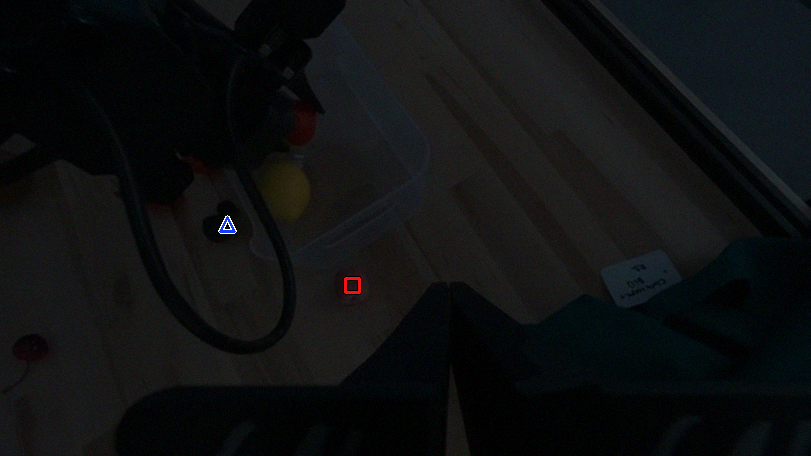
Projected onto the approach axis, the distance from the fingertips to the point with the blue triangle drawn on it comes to 246 millimeters.
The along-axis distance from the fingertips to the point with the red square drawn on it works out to 197 millimeters.
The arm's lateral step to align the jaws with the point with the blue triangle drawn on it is 172 millimeters left.
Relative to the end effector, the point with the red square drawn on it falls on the left.
